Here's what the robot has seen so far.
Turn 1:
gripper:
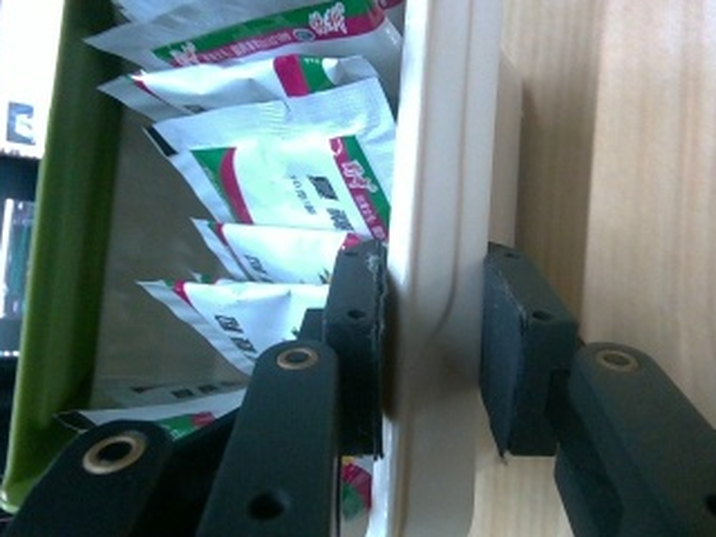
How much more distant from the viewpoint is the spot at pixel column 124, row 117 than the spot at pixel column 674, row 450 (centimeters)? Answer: 10.6 centimetres
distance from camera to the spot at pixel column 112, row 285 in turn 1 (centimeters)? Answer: 15.8 centimetres
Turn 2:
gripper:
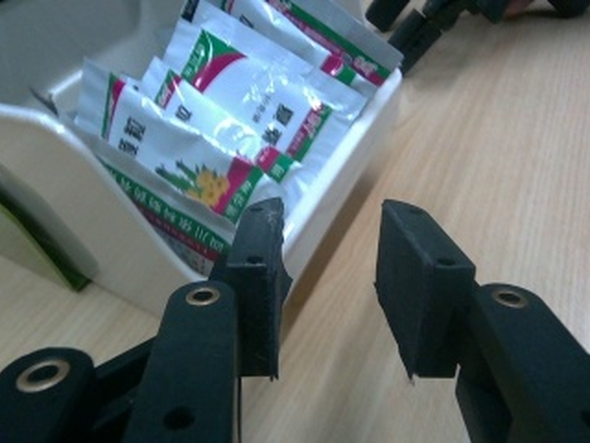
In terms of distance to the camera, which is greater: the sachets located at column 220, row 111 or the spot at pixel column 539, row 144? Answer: the spot at pixel column 539, row 144
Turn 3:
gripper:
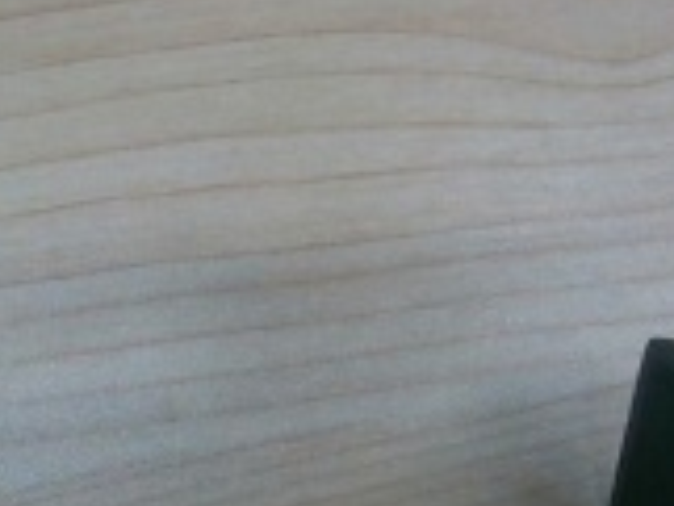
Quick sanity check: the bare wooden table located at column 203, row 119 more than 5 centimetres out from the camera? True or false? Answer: true
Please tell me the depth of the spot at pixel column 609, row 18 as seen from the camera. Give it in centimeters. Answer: 14.7 centimetres
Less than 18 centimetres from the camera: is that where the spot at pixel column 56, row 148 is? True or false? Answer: true
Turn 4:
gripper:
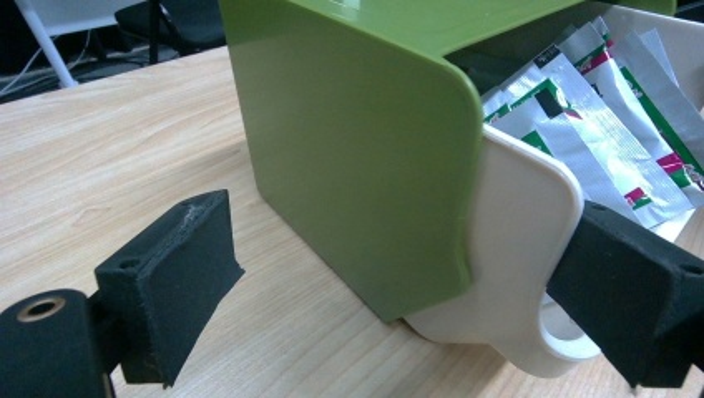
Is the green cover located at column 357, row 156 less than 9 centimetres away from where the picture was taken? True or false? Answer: false
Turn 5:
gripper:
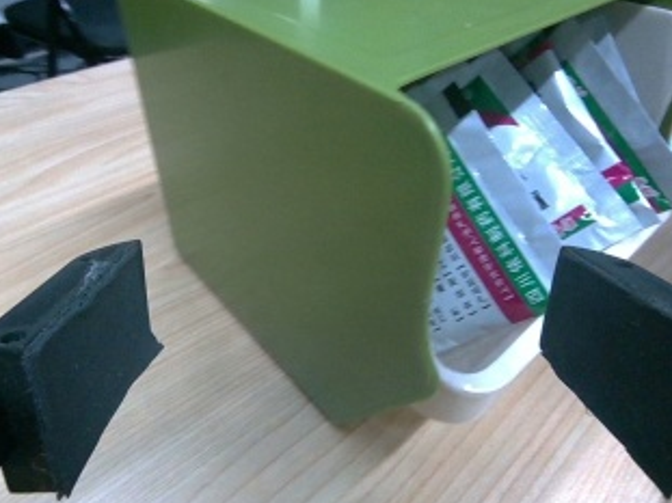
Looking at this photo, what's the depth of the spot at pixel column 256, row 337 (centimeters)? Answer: 19.1 centimetres
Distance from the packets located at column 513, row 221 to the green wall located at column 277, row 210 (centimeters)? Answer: 6.7 centimetres
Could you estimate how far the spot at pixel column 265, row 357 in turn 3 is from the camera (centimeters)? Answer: 10.6 centimetres
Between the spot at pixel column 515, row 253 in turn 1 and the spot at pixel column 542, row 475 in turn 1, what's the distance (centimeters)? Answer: 6.6 centimetres
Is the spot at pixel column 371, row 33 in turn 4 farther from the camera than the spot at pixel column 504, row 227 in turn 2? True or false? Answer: false
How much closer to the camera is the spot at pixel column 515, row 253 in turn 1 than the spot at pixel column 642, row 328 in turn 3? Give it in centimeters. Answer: 2.6 centimetres
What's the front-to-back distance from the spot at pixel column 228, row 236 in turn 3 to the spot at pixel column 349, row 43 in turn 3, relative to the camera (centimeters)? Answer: 2.1 centimetres
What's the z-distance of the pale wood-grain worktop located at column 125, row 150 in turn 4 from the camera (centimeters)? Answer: 26.6 centimetres
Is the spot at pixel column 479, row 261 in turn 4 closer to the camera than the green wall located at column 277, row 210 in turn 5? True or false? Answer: true
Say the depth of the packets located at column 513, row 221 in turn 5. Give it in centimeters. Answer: 13.8 centimetres
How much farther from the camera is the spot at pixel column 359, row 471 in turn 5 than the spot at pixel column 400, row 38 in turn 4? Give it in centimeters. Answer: 6.7 centimetres
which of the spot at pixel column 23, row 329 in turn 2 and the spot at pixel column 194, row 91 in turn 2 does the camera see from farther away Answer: the spot at pixel column 23, row 329 in turn 2
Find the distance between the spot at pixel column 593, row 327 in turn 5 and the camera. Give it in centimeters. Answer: 7.9 centimetres
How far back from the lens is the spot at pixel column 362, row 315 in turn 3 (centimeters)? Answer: 11.2 centimetres
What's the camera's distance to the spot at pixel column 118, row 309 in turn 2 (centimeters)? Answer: 19.2 centimetres
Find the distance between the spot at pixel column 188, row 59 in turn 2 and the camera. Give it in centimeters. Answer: 16.0 centimetres
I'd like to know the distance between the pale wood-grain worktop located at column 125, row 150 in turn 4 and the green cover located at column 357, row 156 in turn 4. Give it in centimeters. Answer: 22.1 centimetres
